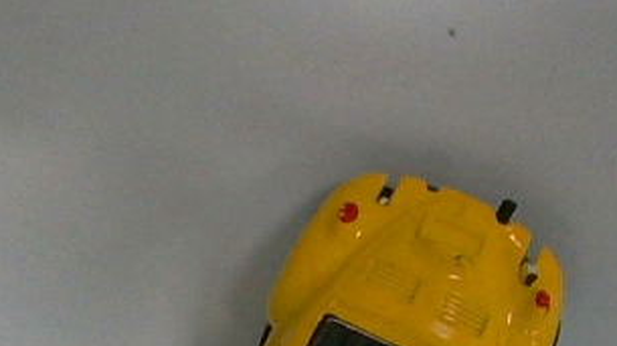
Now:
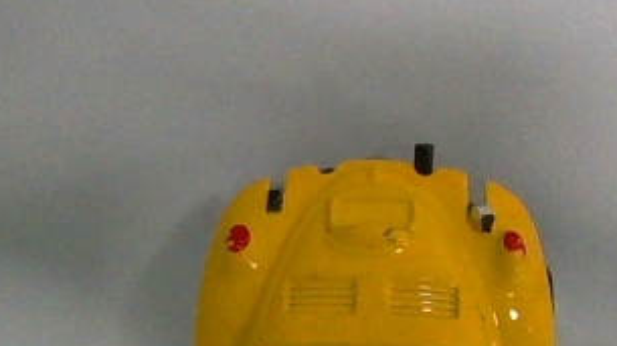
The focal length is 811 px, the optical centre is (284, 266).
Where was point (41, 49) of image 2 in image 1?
[101, 110]
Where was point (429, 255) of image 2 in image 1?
moved
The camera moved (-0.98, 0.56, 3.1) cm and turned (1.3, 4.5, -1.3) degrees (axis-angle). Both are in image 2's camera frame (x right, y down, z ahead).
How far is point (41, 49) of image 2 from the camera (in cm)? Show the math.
Same point in image 1: (101, 110)
Lens distortion: small
With the camera's turn undone = (101, 110) rotated by (-1.3, -4.5, 1.3) degrees = (37, 121)
Parallax in y = 121 - 49 = 72 px
Pixels from centre = 121 - 266 = -145 px
Depth = (focal length * move down - pixels from centre * move ahead) / parallax = (811 * 0.56 - (-145) * 3.1) / 72 = (454.16 - (-449.5)) / 72 = 903.66 / 72 = 12.6 cm
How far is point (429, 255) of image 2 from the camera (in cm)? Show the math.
Same point in image 1: it moved, so can't triangulate
Depth: about 9.2 cm
